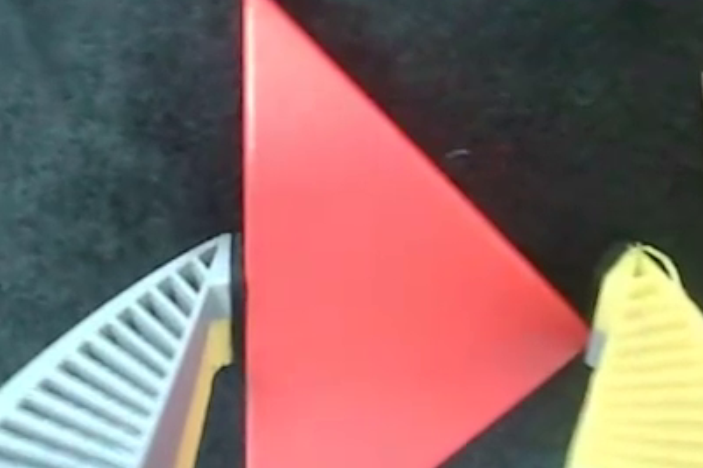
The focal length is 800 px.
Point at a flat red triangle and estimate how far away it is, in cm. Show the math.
Position in the image: (333, 255)
Endpoints: (242, 276), (537, 272)
Apparent span = √((537 - 242)² + (276 - 272)²) = 295 px
Actual span ≈ 4.0 cm
Distance from the camera = focal length · actual span / apparent span = 800 · 4.0 / 295 = 10.8 cm
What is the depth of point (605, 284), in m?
0.108
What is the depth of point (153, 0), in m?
0.102
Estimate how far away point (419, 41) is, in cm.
10.2
